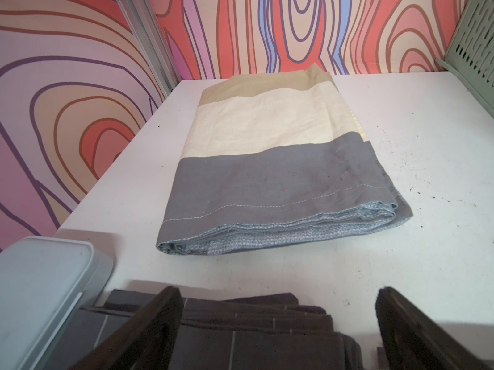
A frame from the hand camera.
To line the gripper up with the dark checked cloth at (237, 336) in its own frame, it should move 2.6cm left and 5.6cm down.
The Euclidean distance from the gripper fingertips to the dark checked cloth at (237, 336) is 6.4cm.
